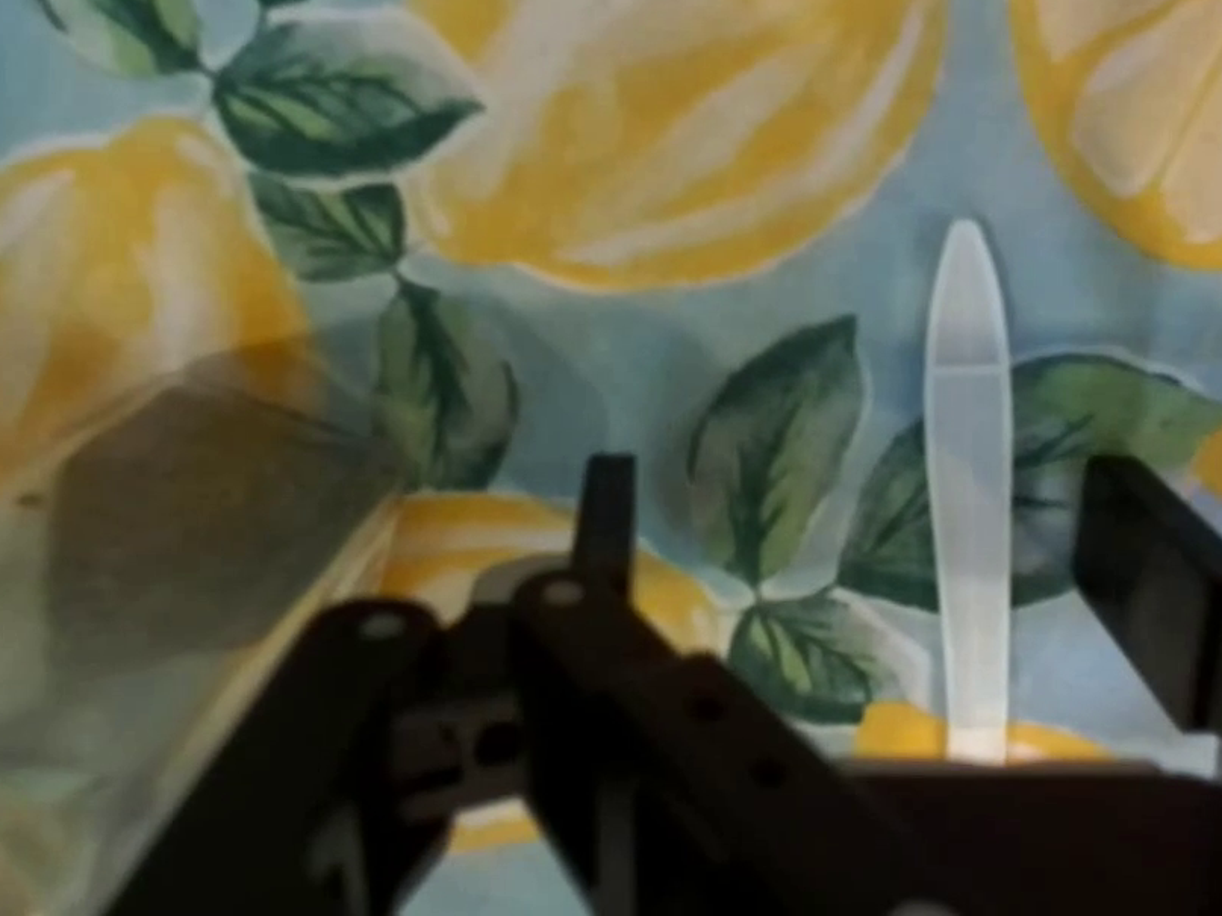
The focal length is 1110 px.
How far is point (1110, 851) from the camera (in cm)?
8.5
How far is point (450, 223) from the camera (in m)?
0.160
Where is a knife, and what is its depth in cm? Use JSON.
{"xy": [971, 476], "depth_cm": 16.2}
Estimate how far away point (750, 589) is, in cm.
17.1
